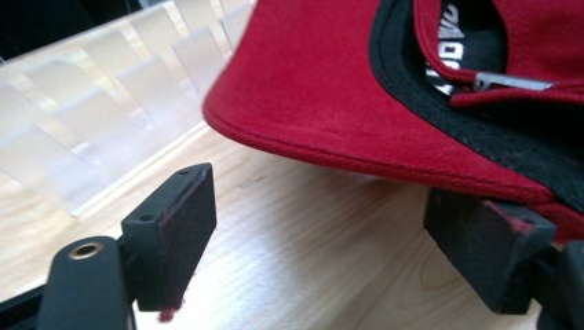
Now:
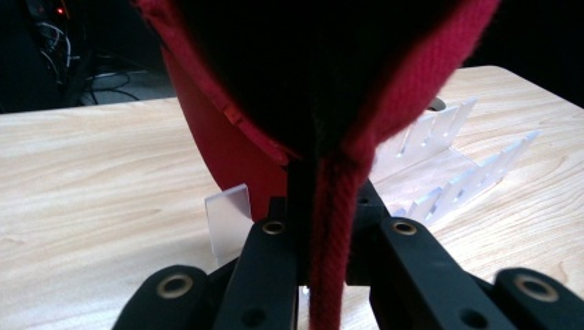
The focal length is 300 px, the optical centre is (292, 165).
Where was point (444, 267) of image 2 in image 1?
on the gripper
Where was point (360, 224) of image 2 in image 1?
on the gripper
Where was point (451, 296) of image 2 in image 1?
on the gripper
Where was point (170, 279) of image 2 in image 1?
on the gripper
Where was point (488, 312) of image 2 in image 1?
on the gripper
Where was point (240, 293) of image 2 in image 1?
on the gripper
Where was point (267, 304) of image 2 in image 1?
on the gripper
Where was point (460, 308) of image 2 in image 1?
on the gripper
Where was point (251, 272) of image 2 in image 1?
on the gripper
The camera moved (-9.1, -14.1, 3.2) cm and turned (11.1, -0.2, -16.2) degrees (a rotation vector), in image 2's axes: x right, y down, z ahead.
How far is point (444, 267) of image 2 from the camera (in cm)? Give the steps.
In image 1: it moves with the camera, so can't triangulate
Estimated depth ≈ 6.0 cm
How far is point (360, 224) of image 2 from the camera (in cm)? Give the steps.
In image 1: it moves with the camera, so can't triangulate
Estimated depth ≈ 7.8 cm
